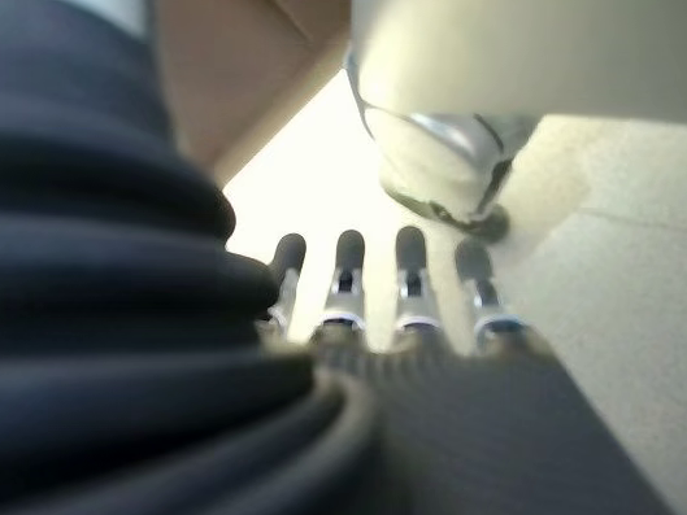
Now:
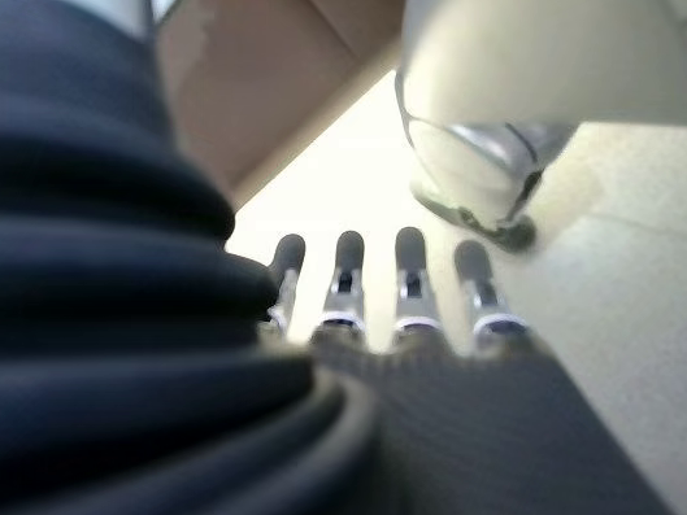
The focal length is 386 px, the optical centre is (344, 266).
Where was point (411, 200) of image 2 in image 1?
[383, 195]
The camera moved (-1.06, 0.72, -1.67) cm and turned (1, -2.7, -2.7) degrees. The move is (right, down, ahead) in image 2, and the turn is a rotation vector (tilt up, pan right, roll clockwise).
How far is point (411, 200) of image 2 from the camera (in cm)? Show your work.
Match in image 1: (383, 195)
Lens distortion: small
Without the rotation = (383, 195) rotated by (-1, 2.7, 2.7) degrees = (404, 204)
Shift in x = 404 - 411 = -7 px, too small to triangulate
Depth ≈ 49.4 cm
